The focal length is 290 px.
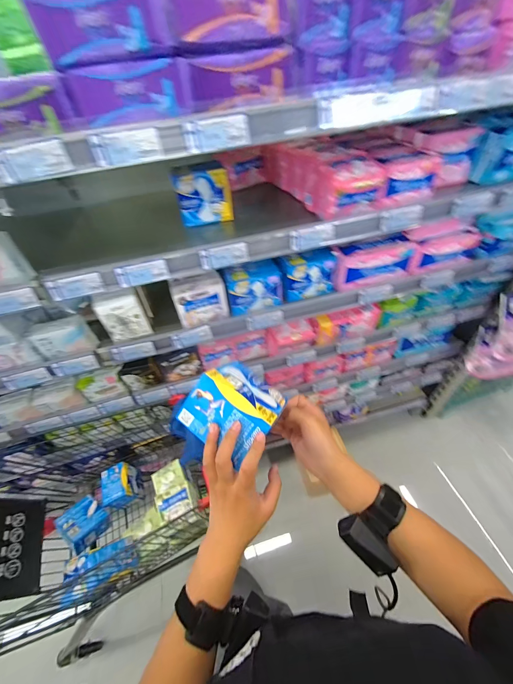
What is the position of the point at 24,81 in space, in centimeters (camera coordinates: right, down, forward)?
(-29.2, -32.8, 36.0)

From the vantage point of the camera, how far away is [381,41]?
41.5 cm

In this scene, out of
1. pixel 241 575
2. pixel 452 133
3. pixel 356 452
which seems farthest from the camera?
pixel 356 452

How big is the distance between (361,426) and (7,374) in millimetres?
1639

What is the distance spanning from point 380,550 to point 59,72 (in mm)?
705

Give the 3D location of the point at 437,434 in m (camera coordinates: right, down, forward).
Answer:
(1.025, 0.523, 1.613)

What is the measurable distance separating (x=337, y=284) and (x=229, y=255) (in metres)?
0.317

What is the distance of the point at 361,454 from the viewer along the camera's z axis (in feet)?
5.656

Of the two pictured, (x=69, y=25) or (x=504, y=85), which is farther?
(x=504, y=85)

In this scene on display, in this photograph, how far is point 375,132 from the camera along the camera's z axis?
2.469 feet

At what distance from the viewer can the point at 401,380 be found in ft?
4.250

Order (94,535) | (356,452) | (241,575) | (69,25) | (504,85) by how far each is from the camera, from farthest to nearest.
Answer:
1. (356,452)
2. (241,575)
3. (94,535)
4. (504,85)
5. (69,25)

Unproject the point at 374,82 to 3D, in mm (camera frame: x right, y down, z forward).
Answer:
(183, -403, 444)

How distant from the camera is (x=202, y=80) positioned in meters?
0.396

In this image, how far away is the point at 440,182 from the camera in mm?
698

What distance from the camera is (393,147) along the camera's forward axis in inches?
26.22

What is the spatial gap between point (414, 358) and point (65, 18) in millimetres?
1283

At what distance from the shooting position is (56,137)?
1.295ft

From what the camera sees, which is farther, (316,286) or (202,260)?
(316,286)

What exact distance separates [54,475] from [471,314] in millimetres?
1635

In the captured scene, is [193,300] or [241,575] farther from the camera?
[241,575]

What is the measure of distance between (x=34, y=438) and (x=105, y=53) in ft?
3.126

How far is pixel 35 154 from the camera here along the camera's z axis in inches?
15.60
